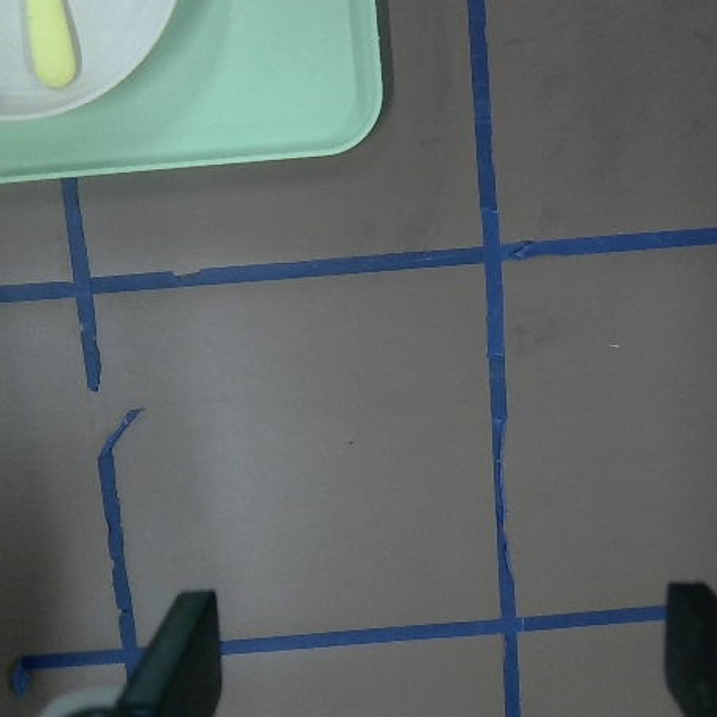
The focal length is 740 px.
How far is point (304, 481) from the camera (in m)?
0.458
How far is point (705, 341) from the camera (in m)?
0.450
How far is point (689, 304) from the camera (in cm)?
44.6
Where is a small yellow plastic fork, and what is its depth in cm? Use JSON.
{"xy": [54, 59], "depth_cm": 40.6}
